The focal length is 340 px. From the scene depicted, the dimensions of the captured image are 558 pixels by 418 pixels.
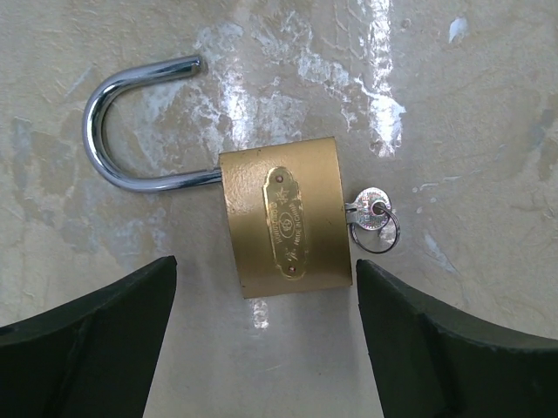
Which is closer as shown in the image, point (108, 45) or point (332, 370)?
point (108, 45)

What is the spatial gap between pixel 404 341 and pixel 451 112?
109 millimetres

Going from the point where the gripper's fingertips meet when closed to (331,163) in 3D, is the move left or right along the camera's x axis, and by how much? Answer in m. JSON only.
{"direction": "right", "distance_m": 0.028}

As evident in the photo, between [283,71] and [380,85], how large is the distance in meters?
0.04

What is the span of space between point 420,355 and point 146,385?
0.299 feet

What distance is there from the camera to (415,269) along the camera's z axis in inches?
6.51

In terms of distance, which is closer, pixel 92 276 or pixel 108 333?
pixel 108 333

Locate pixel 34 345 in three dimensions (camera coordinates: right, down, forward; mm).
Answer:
(-48, 25, 64)

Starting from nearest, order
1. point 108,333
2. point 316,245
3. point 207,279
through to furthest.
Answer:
point 108,333, point 316,245, point 207,279

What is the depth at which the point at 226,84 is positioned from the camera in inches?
5.96

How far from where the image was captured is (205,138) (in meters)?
0.16

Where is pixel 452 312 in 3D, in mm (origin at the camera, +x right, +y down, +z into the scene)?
(44, 26, 89)

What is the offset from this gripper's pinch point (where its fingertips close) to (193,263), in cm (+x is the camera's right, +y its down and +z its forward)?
(-3.7, 0.1, 1.8)

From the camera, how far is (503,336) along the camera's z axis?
71 millimetres

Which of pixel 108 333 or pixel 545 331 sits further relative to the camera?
pixel 545 331

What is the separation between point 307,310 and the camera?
0.17m

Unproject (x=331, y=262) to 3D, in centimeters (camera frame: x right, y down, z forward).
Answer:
(2.1, 2.2, 14.8)

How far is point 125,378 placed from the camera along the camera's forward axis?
100 mm

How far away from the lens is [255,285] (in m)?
0.15

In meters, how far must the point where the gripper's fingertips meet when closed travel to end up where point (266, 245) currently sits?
0.01

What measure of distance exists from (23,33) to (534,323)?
0.28 meters

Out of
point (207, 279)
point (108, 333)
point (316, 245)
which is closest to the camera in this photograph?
point (108, 333)

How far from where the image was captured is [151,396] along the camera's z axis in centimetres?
18.0

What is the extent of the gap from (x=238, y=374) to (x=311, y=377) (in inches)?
1.51

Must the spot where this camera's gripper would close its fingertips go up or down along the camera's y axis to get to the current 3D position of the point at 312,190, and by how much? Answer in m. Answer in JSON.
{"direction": "up", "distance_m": 0.033}

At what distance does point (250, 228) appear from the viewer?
0.14m

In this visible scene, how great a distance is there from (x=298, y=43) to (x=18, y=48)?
12.4cm
